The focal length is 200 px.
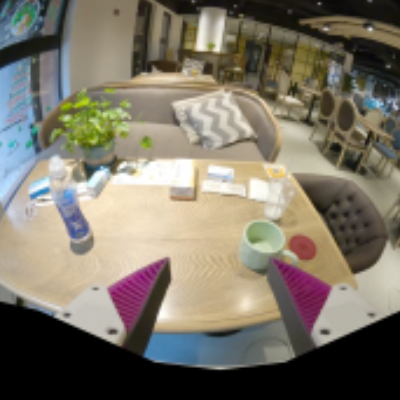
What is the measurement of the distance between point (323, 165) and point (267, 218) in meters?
2.411

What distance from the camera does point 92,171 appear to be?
2.266ft

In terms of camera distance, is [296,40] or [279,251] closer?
[279,251]

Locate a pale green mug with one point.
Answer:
(263,244)

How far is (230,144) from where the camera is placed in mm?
1405

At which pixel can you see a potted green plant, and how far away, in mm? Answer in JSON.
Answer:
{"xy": [87, 130], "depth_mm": 573}

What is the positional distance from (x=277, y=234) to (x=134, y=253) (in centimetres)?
35.6

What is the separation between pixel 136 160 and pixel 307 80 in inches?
249.24

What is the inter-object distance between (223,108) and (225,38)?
16.754 ft

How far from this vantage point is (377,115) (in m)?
2.388

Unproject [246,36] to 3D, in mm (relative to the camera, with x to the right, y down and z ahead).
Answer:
(1254, -4812, 4462)

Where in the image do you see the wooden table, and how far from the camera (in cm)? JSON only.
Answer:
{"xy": [181, 246], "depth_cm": 51.2}

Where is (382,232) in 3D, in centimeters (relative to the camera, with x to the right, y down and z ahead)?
(79.4, 17.0, 61.8)

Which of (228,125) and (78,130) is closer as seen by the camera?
(78,130)

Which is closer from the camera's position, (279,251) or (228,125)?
(279,251)

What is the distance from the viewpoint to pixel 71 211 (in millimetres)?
403

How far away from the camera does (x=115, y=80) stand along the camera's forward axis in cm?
255.7

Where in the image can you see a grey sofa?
(150, 148)

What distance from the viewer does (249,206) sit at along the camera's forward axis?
0.638 meters

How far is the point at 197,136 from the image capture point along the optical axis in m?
1.399

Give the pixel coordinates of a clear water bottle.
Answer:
(73, 211)

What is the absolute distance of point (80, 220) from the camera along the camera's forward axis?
444 mm
